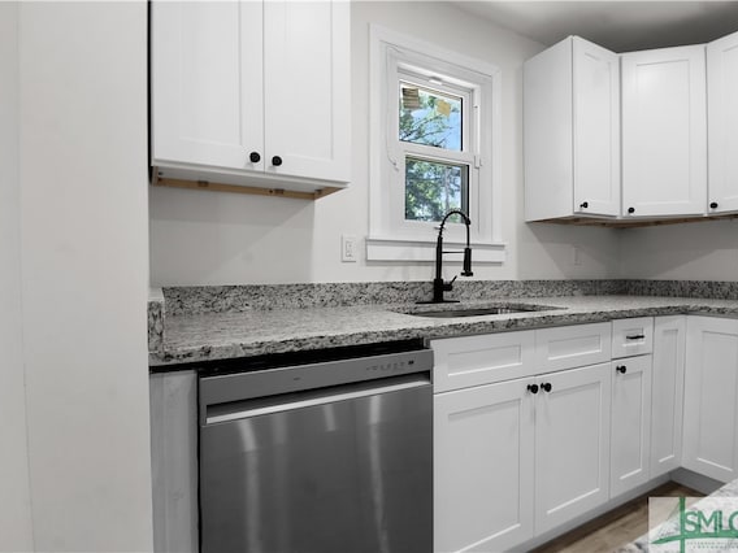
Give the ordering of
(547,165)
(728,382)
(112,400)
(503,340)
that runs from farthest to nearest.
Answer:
(547,165), (728,382), (503,340), (112,400)

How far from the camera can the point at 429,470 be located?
1274 millimetres

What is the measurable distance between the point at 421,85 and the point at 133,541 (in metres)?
2.19

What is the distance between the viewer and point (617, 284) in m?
2.90

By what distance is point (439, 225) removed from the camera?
7.36 feet

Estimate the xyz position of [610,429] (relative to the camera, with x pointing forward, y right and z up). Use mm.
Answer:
(1776, 1029, -652)

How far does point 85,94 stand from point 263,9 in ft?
2.49

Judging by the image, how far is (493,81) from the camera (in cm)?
235

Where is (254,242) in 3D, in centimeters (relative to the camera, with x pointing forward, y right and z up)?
(170, -47, 14)

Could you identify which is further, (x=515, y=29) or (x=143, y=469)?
(x=515, y=29)

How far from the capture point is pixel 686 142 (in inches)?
90.5

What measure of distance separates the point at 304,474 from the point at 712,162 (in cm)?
260

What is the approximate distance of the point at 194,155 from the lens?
124 cm

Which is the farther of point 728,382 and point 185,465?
point 728,382

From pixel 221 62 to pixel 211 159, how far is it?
0.97 ft

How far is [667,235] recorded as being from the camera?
273 cm

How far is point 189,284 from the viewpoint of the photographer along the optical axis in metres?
1.57

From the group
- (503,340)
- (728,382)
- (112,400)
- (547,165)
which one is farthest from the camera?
(547,165)

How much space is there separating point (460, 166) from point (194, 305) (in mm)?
1584

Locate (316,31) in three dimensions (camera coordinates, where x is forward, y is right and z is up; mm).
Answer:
(1417, -181, 839)

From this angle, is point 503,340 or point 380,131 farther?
point 380,131

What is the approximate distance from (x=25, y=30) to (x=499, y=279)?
7.11 feet

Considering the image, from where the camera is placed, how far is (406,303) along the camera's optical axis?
2.02 metres
